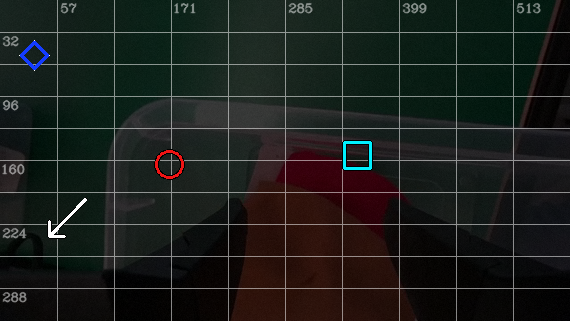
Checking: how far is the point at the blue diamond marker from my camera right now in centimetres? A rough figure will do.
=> 30
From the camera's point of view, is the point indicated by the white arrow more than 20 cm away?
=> Yes
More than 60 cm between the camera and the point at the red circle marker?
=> No
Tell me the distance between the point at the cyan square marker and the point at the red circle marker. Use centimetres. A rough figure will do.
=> 19
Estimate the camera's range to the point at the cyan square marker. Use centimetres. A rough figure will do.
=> 27
